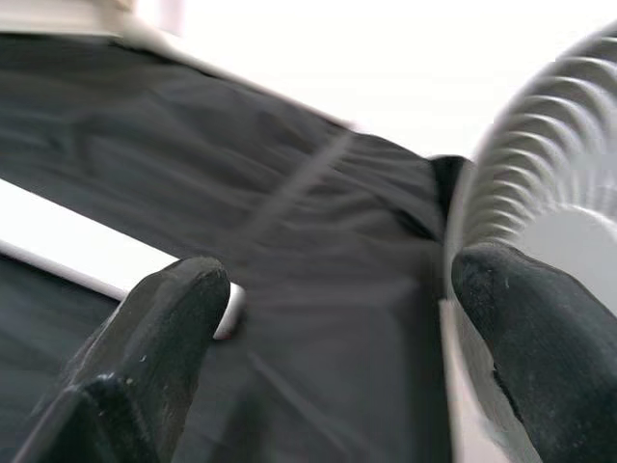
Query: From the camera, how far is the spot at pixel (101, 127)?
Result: approximately 304 mm
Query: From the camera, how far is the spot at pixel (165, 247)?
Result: approximately 222 mm
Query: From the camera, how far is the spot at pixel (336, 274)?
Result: approximately 241 mm
